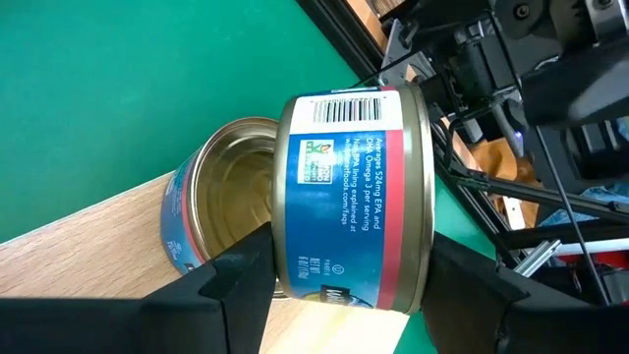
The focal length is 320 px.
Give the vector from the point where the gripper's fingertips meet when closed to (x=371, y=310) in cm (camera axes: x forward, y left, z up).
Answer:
(13.2, -3.1, -8.0)

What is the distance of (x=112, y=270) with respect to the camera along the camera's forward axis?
0.423ft

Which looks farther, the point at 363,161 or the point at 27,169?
the point at 27,169

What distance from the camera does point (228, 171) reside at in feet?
0.42

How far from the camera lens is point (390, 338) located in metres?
0.25

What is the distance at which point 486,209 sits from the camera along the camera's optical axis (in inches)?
25.23

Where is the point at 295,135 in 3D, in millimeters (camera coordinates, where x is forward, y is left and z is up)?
(95, 7, 13)

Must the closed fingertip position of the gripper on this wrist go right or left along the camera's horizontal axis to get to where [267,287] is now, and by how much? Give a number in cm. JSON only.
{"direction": "left", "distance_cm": 2.3}

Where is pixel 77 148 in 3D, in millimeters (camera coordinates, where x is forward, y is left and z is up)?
(169, 129, 17)

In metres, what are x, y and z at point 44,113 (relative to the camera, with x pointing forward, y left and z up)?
(0.163, 0.141, 0.035)

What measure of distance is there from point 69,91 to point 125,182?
0.186ft

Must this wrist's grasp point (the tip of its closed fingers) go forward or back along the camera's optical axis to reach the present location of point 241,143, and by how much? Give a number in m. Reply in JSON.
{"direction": "forward", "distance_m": 0.025}

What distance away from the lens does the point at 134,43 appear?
206 millimetres

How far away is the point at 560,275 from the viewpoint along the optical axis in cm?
74.0

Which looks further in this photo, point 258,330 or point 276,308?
point 276,308

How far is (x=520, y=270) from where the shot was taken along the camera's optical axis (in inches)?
23.04

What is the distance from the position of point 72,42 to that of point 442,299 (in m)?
0.23

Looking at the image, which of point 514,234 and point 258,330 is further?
point 514,234

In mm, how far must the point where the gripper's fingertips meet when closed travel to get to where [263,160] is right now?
53

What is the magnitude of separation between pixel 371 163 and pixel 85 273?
118 mm

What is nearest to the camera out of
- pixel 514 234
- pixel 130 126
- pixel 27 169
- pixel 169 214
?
pixel 169 214

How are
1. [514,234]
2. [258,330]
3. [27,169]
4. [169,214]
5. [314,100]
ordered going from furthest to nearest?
[514,234], [27,169], [169,214], [314,100], [258,330]

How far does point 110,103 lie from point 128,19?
0.210ft

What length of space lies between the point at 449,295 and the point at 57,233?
13.7 cm

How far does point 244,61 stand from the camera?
0.896 feet

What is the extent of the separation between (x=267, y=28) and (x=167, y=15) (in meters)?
0.10

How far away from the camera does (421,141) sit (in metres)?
0.09
